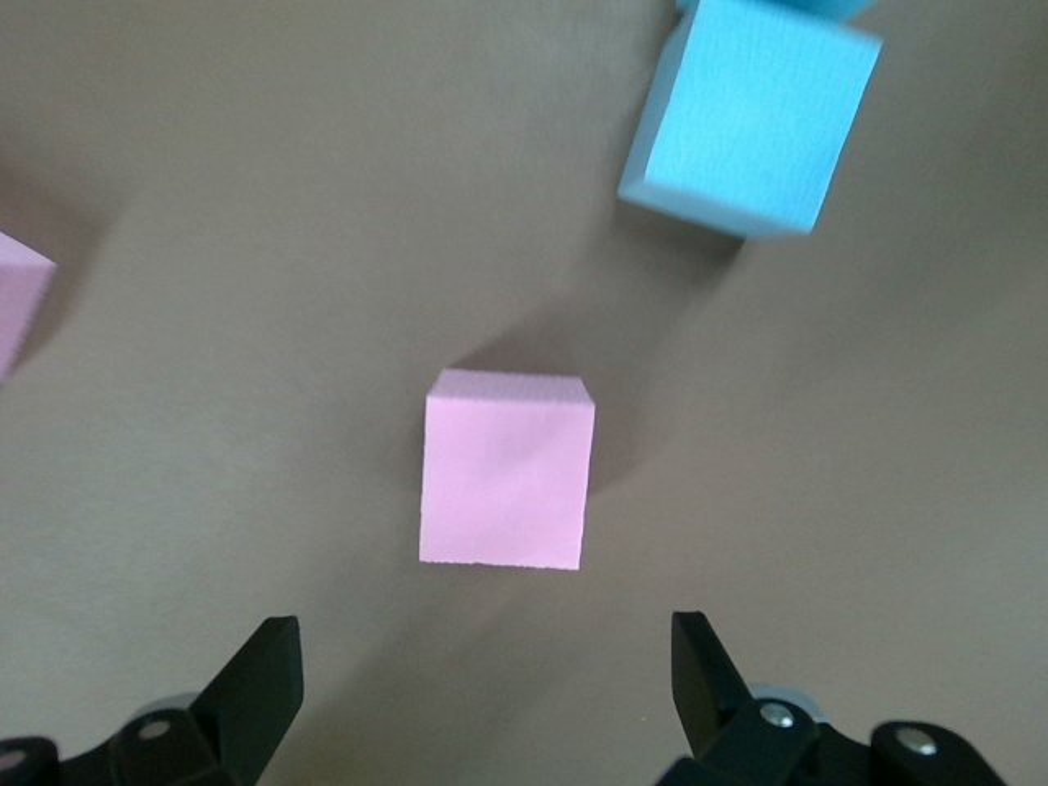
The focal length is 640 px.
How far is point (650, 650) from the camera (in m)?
0.305
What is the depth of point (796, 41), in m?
0.195
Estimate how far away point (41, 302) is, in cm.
26.6
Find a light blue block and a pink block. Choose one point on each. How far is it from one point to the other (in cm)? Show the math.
Light blue block: pixel (758, 85), depth ≈ 19.8 cm
Pink block: pixel (508, 434), depth ≈ 21.7 cm
Gap across the image ≈ 13.7 cm
Depth gap = 21.7 − 19.8 = 1.9 cm
Total distance = √(gap across the image² + depth gap²) = √(13.7² + 1.9²) = 13.8 cm
